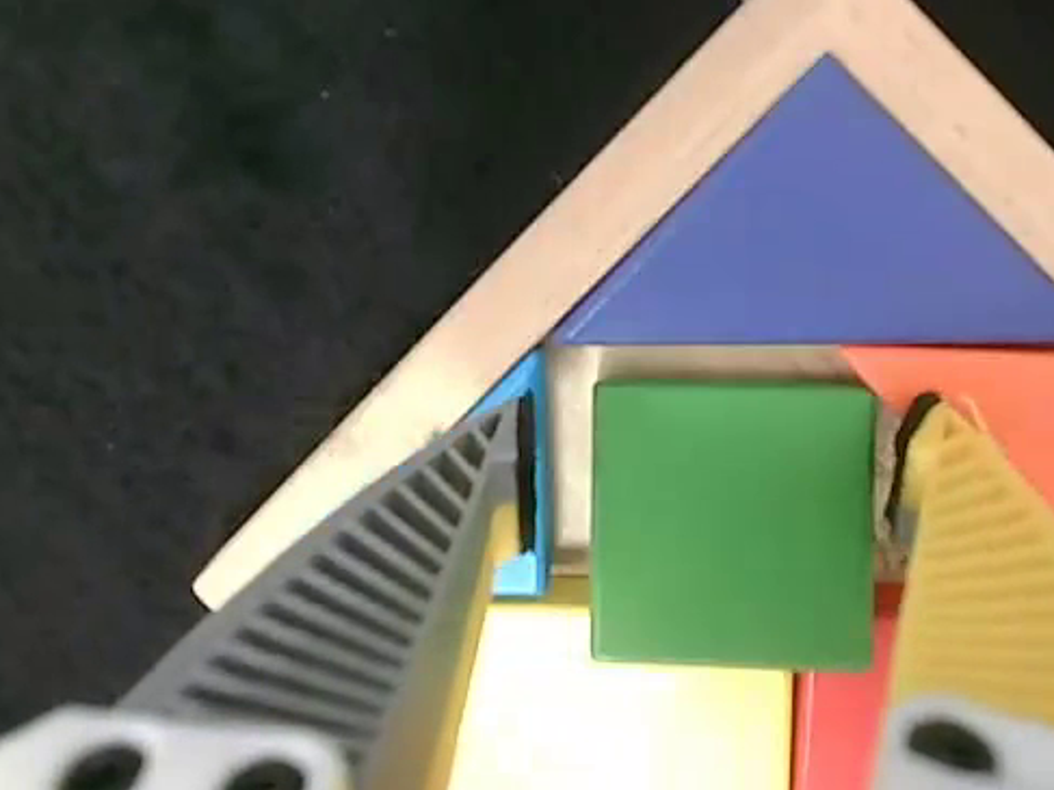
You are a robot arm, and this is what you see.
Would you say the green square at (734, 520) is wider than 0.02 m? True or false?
True.
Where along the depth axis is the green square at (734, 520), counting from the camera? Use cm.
12.8 cm.
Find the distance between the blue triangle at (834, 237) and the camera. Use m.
0.122 m.
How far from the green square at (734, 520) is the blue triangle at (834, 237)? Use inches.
1.5 in.
